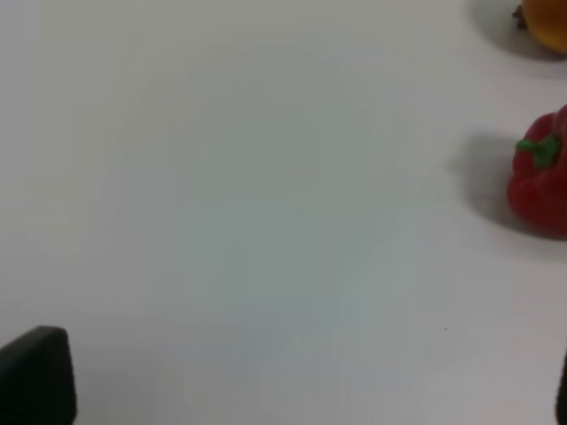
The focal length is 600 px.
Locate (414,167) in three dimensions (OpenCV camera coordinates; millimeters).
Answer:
(82, -28, 373)

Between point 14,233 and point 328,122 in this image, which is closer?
point 14,233

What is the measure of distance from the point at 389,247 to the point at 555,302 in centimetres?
9.7

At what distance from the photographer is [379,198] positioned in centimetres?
36.1

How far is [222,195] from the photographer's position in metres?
0.357

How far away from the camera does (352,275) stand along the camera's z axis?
1.102 feet

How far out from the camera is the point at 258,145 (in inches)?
14.77

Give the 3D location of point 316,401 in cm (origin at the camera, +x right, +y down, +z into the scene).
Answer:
(1.6, 9.6, 30.1)

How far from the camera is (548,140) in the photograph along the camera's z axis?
312 mm

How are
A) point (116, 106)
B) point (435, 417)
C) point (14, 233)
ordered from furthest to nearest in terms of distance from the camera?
point (116, 106) > point (14, 233) > point (435, 417)

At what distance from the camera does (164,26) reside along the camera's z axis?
16.55 inches

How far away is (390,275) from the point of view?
13.26 inches

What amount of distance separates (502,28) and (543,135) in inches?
5.66

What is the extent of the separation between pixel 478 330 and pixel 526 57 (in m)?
0.208

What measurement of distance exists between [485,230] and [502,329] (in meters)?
0.061

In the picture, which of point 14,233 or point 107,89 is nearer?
point 14,233

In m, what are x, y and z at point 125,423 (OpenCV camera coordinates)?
(-0.077, 0.103, 0.294)

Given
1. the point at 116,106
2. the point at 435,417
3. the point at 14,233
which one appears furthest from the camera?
the point at 116,106

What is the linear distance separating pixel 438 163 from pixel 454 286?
0.271 feet

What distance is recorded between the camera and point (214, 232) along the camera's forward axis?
13.59 inches

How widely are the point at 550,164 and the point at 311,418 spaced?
180mm

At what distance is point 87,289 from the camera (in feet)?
1.070

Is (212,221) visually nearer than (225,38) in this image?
Yes
